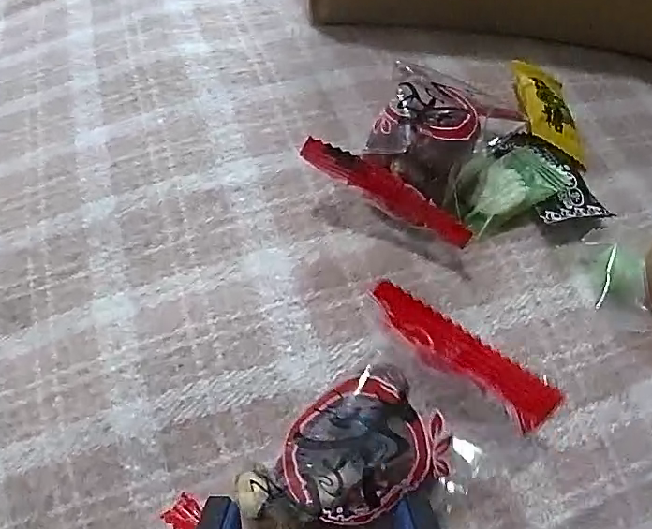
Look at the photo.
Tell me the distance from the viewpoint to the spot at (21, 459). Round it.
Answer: About 0.14 m
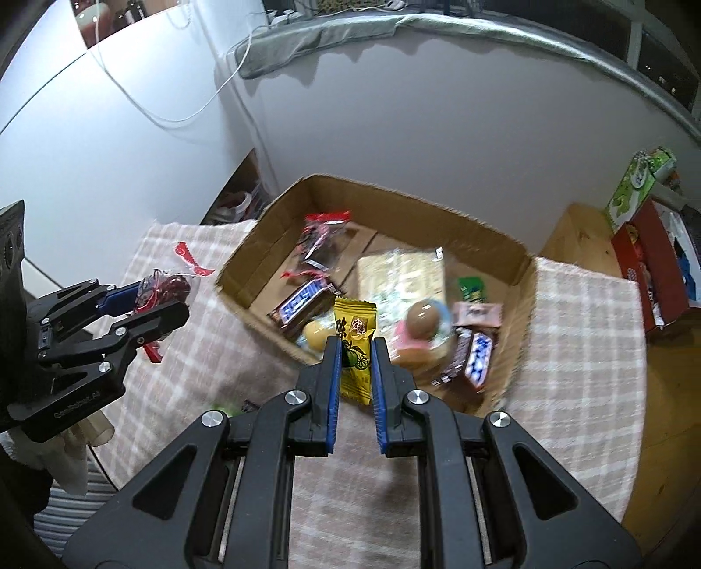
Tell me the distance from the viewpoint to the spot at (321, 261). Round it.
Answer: About 0.27 m
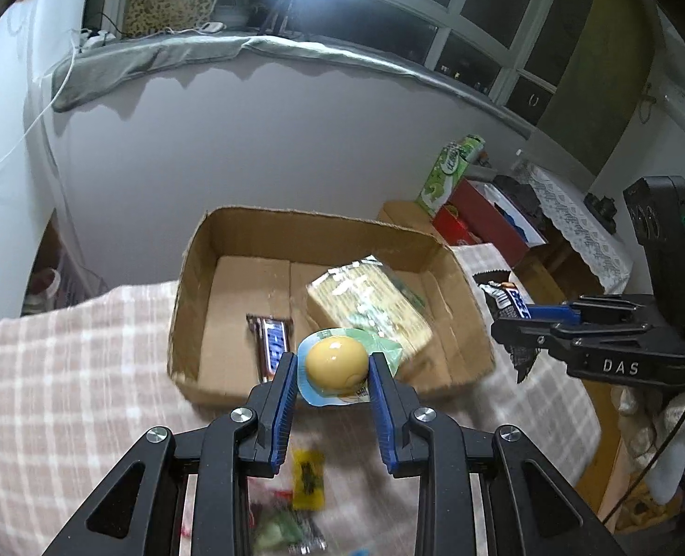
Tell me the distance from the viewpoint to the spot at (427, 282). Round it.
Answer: About 0.33 m
